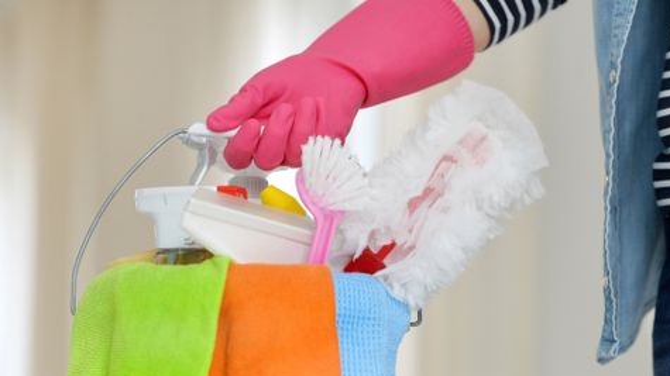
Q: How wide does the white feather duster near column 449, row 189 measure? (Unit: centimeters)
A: ~12.3 centimeters
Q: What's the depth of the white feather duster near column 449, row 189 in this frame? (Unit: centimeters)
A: ~155.3 centimeters
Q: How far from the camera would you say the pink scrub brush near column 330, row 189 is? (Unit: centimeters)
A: ~150.1 centimeters
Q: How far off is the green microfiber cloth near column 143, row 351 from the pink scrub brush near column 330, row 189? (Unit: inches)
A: ~9.2 inches
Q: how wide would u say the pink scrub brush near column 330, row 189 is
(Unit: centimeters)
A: ~7.1 centimeters
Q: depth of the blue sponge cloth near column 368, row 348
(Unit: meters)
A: ~1.450 meters
